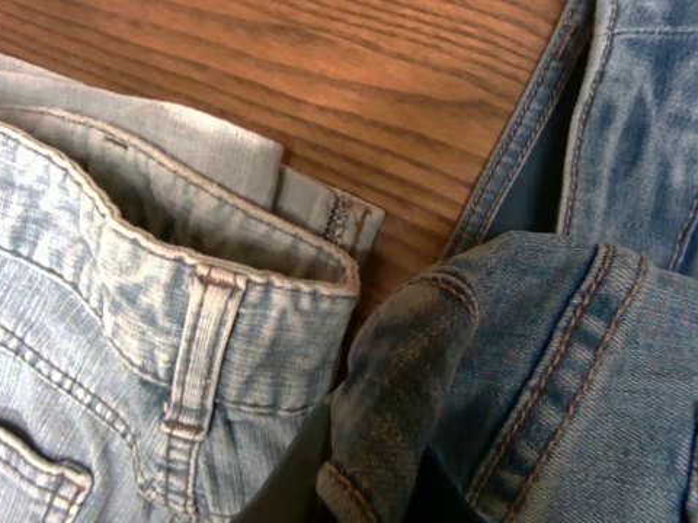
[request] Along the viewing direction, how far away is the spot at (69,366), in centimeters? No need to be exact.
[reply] 15 cm
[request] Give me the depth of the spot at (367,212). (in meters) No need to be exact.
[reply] 0.15 m
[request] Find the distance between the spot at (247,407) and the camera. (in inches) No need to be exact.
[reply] 5 in
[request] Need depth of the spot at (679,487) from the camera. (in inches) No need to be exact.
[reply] 5 in
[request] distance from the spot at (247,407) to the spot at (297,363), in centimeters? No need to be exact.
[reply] 2 cm
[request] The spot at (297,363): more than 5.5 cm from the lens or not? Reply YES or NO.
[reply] YES
